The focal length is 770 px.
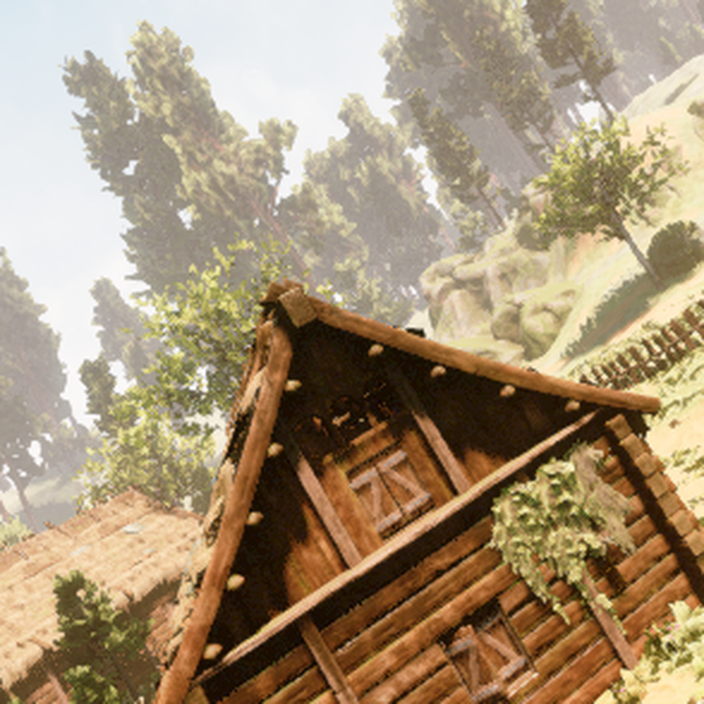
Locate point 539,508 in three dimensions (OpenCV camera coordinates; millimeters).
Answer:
(3071, 2495, 12173)

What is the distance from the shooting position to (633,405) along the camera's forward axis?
12711mm

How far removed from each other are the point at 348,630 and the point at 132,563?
27340mm

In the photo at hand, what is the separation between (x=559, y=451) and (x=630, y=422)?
1476 mm

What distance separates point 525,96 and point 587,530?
65062mm

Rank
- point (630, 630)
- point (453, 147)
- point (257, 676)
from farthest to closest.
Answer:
point (453, 147)
point (630, 630)
point (257, 676)

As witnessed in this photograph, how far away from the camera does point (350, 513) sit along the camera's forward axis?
1207cm

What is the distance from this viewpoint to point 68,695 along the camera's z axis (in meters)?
31.4

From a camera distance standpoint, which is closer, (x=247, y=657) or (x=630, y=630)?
(x=247, y=657)

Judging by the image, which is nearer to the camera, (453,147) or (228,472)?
(228,472)

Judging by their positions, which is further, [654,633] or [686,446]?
[686,446]

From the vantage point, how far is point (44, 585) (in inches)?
1358

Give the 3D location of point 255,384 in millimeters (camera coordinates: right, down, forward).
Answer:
(-1433, 478, 12101)

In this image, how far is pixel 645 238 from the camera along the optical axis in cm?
5236

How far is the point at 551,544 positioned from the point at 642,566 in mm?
1703

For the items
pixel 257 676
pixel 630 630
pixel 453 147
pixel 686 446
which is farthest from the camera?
pixel 453 147

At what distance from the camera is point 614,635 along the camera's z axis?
1197cm

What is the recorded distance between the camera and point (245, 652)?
35.9 ft

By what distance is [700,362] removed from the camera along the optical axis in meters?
23.5

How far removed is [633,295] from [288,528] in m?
37.7

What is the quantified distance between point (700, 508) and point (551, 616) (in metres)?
6.70

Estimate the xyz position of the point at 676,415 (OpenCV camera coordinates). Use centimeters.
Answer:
(1012, 194, 2299)

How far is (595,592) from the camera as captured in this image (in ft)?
39.5
